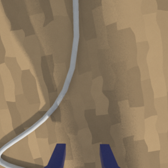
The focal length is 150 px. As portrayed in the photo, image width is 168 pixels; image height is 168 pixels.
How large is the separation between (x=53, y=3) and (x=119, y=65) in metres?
0.083

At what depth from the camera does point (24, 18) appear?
0.135 m

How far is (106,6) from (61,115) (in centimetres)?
11.2

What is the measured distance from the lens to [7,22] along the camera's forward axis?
0.136m

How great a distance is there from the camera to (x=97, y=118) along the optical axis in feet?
0.488

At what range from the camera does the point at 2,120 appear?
6.00 inches

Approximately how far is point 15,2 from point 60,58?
0.065 meters

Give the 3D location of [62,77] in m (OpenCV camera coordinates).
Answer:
(-0.021, -0.006, 0.143)

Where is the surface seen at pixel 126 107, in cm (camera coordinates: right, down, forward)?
(4.2, 2.4, 14.6)

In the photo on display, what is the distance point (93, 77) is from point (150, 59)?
5.5 centimetres

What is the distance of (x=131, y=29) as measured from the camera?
0.134 m

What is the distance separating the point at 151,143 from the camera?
0.497ft

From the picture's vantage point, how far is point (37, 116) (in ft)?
0.494

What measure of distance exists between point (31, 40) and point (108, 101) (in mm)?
95

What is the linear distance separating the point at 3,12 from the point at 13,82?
6.5cm

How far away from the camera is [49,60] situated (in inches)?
5.54

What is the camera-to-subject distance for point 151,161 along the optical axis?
0.507 feet

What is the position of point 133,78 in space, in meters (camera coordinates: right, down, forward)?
(0.047, -0.005, 0.141)
